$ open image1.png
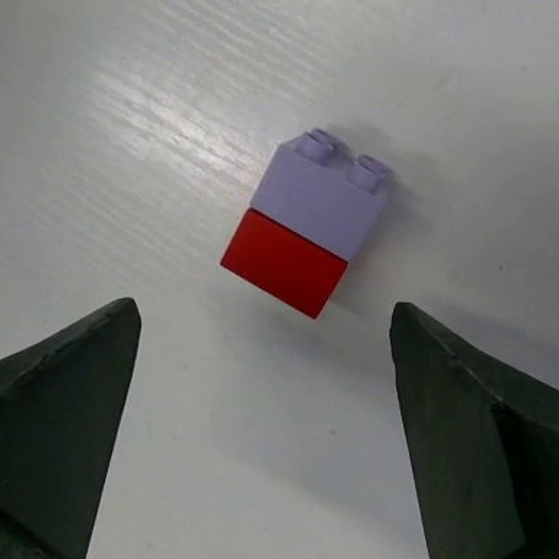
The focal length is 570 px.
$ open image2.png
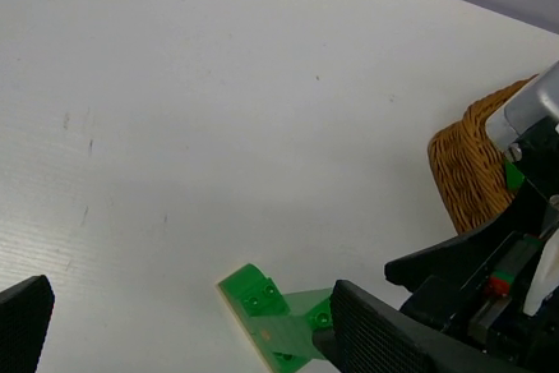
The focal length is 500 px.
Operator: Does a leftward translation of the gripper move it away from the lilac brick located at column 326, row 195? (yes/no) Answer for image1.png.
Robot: yes
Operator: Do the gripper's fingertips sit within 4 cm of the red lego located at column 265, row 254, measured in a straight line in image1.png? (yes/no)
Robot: yes
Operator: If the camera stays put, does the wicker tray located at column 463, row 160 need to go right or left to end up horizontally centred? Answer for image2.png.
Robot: left
